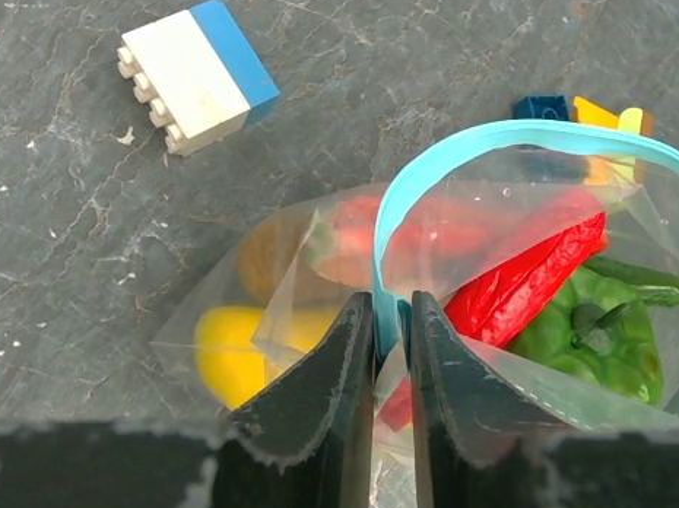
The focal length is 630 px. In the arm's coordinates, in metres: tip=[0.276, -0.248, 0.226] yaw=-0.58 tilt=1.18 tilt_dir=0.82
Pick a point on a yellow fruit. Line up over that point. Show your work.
Yellow fruit: pixel (237, 370)
Spot straight below the gripper: (249, 360)
Error right in the image ≈ -0.012 m
Error up in the image ≈ -0.007 m
Image right, in the arm's axes = (cos(yaw), sin(yaw)) = (cos(-0.58), sin(-0.58)) = (0.836, -0.548)
Image up, in the arm's axes = (-sin(yaw), cos(yaw)) = (0.548, 0.836)
Move = error right × image right + error up × image up = -0.012 × (0.836, -0.548) + (-0.007) × (0.548, 0.836) = (-0.014, 0.001) m
New position = tip + move = (0.276, -0.248) + (-0.014, 0.001) = (0.262, -0.247) m
Length of the move = √((-0.014)² + 0.001²) = 0.014 m
Lined up before moving (within 0.02 m)? 0.014 < 0.02, so yes
